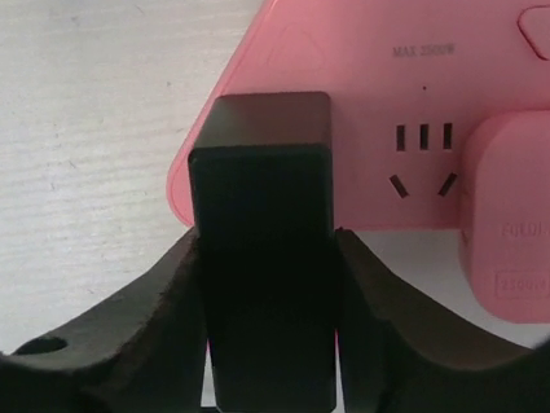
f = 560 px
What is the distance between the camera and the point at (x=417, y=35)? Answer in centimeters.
about 13.7 centimeters
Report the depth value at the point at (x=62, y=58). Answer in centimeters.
about 19.3 centimeters
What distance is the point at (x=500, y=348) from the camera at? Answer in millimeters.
about 75 millimeters
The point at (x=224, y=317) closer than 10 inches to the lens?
yes
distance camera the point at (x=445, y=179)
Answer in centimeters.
about 15.0 centimeters
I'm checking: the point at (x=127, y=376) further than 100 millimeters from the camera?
no
